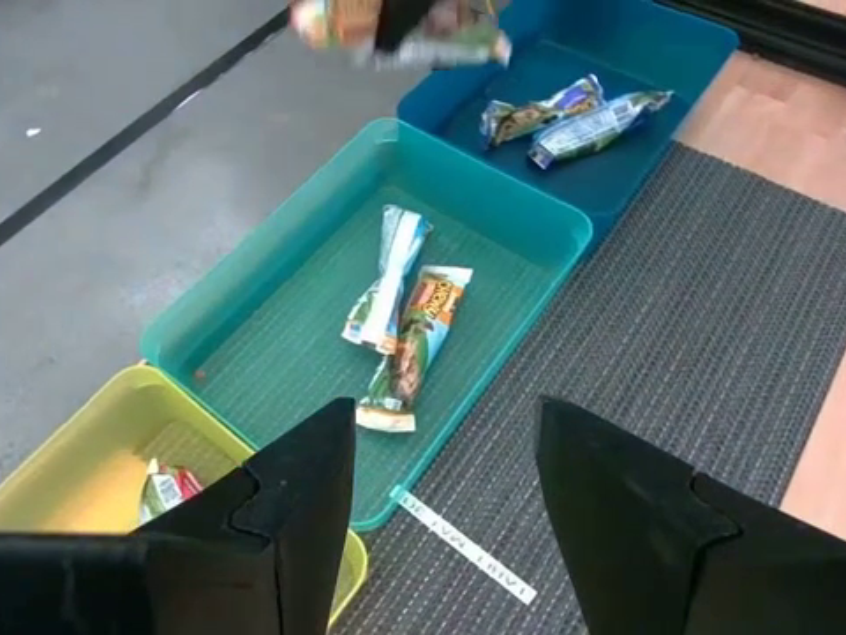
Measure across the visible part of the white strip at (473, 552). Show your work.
Real span ~ 10.1 cm
Opposite edges: (394, 491), (533, 599)
Span in the image = sqrt((533 - 394)**2 + (599 - 491)**2) = 176 px
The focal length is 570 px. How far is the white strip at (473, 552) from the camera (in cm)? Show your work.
Distance = focal length * real span / span in the image = 570 * 10.1 / 176 = 32.7 cm
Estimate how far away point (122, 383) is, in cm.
33.7
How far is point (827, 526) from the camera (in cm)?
34.2
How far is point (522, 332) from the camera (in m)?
0.380
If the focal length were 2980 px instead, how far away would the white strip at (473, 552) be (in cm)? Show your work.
Distance = focal length * real span / span in the image = 2980 * 10.1 / 176 = 171.0 cm
